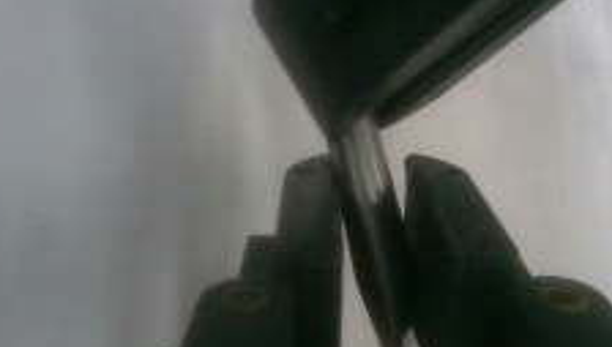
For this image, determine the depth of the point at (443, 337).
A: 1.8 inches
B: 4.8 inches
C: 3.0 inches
C
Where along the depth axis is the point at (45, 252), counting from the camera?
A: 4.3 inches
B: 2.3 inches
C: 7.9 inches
A
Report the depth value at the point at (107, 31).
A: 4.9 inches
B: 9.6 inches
A
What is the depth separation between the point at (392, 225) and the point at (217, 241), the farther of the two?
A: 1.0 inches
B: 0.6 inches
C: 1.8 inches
C
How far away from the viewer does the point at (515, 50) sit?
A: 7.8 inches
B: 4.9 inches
A
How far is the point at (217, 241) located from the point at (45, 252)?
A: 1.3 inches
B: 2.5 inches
A
